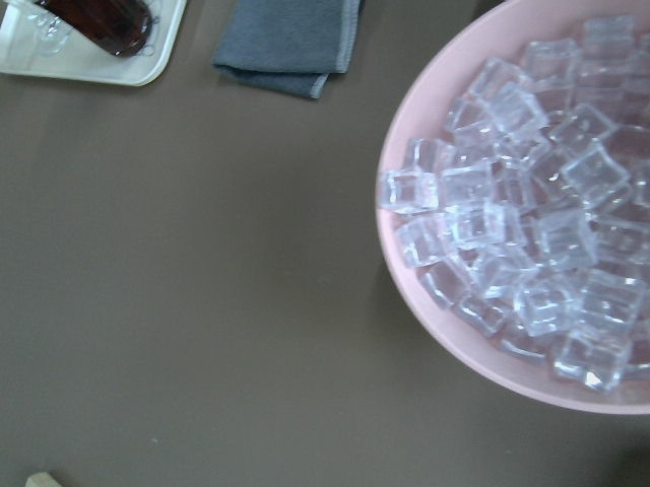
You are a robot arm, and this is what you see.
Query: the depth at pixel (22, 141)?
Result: About 0.56m.
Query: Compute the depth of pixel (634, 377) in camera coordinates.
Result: Somewhere near 0.21m.
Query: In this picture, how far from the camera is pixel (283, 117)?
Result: 0.40m from the camera.
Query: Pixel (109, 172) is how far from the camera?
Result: Estimated at 0.48m.
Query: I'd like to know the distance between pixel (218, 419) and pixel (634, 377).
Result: Roughly 0.29m in a straight line.
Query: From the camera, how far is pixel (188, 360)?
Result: Roughly 0.40m from the viewpoint.
